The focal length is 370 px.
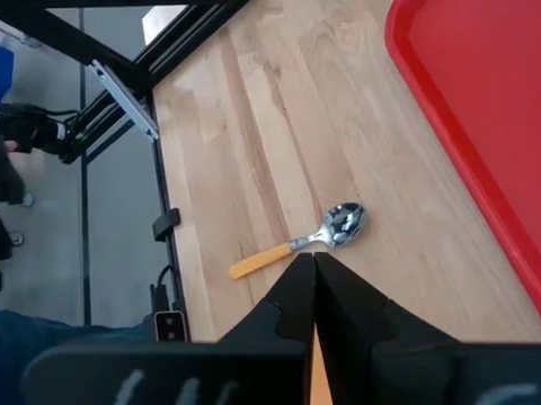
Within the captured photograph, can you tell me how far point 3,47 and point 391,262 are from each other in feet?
13.504

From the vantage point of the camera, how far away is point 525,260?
26.7cm

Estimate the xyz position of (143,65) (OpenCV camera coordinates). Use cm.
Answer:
(-22.7, -24.5, 65.5)

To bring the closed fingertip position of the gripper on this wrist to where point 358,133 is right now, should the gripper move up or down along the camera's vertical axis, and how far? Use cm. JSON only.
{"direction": "up", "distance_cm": 9.5}

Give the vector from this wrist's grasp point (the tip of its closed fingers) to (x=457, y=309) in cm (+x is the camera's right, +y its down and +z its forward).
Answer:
(14.6, 7.2, 19.6)

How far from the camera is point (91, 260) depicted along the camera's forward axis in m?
2.372

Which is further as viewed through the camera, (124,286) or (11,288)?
(11,288)

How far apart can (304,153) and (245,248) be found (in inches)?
5.45

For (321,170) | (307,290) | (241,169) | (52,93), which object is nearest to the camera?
(307,290)

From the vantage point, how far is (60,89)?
10.235 ft

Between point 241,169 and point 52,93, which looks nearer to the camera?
point 241,169

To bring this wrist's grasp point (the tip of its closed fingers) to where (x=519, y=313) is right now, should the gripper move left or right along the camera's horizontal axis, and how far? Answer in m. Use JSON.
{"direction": "right", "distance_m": 0.182}

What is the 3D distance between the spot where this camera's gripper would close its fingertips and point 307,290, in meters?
0.031

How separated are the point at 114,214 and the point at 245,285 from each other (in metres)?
2.125

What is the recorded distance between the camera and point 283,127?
0.462m

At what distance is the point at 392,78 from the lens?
387 mm

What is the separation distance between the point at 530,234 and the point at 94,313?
242.4 cm

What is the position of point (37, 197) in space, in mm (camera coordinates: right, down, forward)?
(-1952, -42, 3058)

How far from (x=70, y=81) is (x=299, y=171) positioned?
327.8cm

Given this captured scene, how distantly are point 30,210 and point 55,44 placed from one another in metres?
3.057

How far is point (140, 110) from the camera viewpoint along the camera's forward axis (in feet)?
2.028

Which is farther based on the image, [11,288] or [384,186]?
[11,288]

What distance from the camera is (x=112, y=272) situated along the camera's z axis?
221.3cm

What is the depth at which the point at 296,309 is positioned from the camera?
6.9 centimetres

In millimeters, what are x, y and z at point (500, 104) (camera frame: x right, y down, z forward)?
(203, -87, 317)

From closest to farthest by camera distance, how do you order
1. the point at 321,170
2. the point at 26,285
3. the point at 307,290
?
the point at 307,290, the point at 321,170, the point at 26,285

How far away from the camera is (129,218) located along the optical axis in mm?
2219
